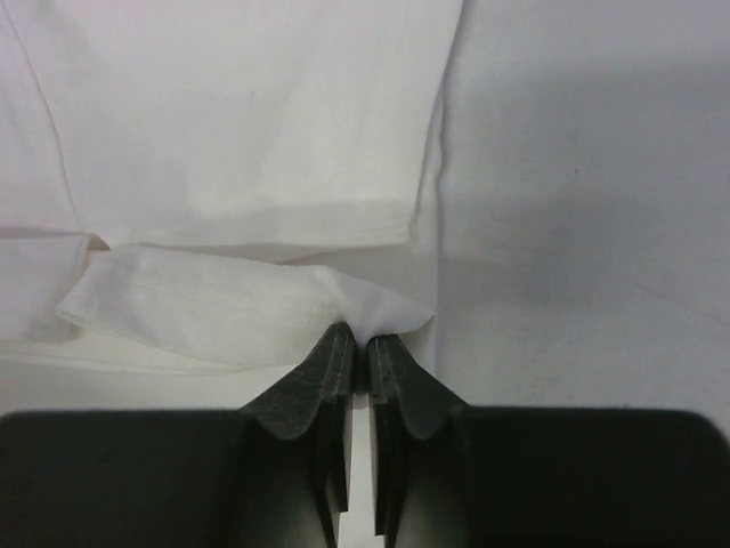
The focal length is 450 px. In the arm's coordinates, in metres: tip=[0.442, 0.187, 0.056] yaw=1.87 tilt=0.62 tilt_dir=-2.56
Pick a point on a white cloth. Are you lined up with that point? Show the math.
White cloth: pixel (39, 267)
Spot straight below the gripper: (353, 329)
Gap right in the picture ~ -0.160 m
Gap up in the picture ~ 0.002 m
Picture right, in the arm's axes = (cos(yaw), sin(yaw)) = (cos(1.87), sin(1.87)) = (-0.295, 0.956)
Picture up, in the arm's axes = (-sin(yaw), cos(yaw)) = (-0.956, -0.295)
Move = gap right * picture right + gap up * picture up = -0.160 * (-0.295, 0.956) + 0.002 * (-0.956, -0.295) = (0.045, -0.154) m
Goal = tip + move = (0.442, 0.187) + (0.045, -0.154) = (0.487, 0.033) m
Length of the move = sqrt(0.045**2 + (-0.154)**2) = 0.160 m
Lined up (within 0.02 m)? 0.160 >= 0.02, so no
